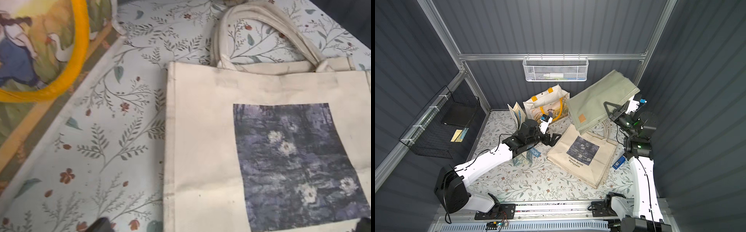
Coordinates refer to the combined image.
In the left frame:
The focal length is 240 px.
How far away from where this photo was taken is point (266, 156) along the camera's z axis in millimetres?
318

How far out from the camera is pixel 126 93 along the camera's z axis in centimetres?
39.4

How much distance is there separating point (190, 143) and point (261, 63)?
0.19 meters

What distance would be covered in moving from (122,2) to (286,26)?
328mm

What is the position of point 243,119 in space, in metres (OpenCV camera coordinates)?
(0.085, 0.004, 0.343)

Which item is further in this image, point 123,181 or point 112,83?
point 112,83

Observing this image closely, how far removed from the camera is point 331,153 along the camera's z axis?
0.33m

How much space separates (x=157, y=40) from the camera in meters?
0.45

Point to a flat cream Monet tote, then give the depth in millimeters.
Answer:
(261, 175), 304 millimeters

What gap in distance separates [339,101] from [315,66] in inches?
3.12

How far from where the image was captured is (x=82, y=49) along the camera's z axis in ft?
1.05

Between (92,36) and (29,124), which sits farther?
(92,36)

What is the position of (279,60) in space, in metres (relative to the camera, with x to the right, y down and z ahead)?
(0.184, -0.102, 0.446)

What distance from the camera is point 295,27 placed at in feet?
1.50

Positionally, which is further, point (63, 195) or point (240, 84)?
point (240, 84)

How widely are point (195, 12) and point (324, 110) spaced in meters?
0.30

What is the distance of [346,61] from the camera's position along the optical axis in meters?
0.42

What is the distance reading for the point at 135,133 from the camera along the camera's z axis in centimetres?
36.5
